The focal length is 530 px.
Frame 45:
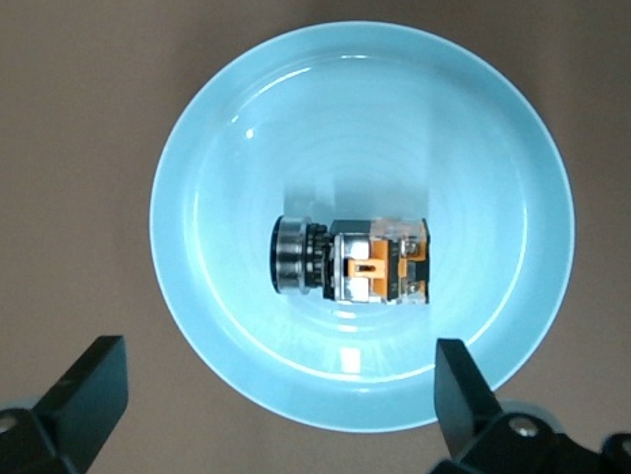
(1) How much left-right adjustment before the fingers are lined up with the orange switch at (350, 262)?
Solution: 2.5 centimeters to the right
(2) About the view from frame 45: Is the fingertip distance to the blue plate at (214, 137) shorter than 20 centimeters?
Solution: yes
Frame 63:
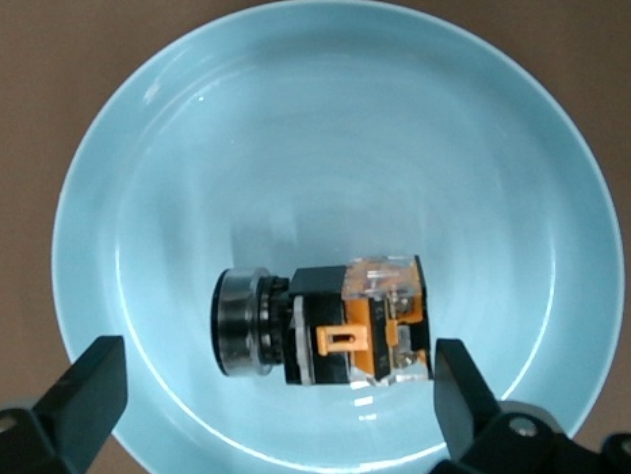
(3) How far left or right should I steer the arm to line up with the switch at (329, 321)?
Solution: 1.5 centimeters to the right
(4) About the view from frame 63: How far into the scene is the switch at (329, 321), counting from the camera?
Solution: 15.4 centimeters
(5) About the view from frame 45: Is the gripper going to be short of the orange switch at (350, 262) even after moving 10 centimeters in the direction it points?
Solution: no
